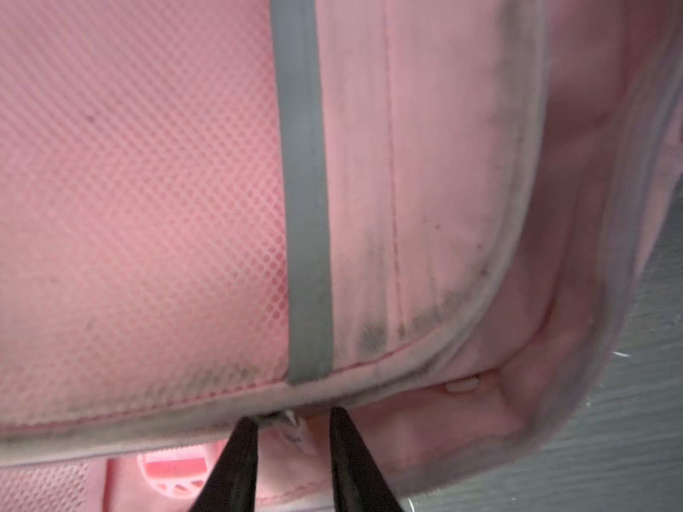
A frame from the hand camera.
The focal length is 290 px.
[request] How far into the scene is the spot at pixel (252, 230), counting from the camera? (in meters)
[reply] I'd say 0.070 m.
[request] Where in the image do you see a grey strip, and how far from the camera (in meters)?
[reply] (304, 199), 0.072 m
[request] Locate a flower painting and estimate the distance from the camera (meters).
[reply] This image doesn't seem to have a flower painting in it.
